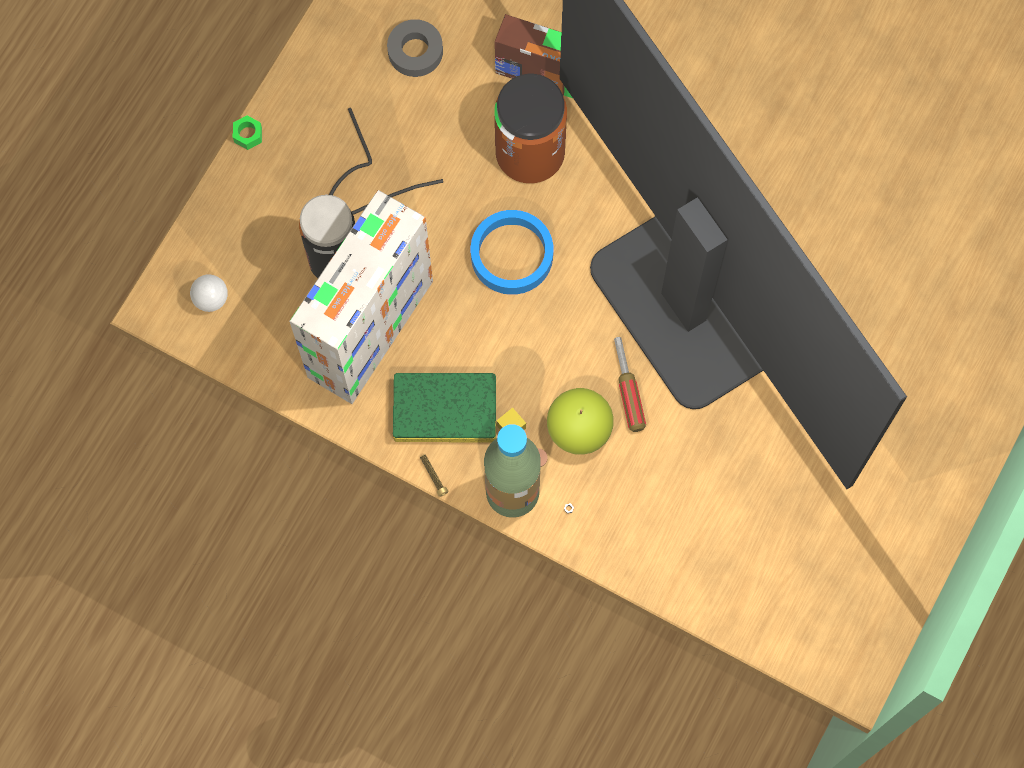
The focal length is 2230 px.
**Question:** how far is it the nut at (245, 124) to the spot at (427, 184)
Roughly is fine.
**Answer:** I'd say 23 centimeters.

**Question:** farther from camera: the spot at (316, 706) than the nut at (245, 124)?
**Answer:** Yep.

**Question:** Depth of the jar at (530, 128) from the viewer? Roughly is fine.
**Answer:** 246 centimeters.

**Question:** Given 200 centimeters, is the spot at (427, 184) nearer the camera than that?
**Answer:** Nope.

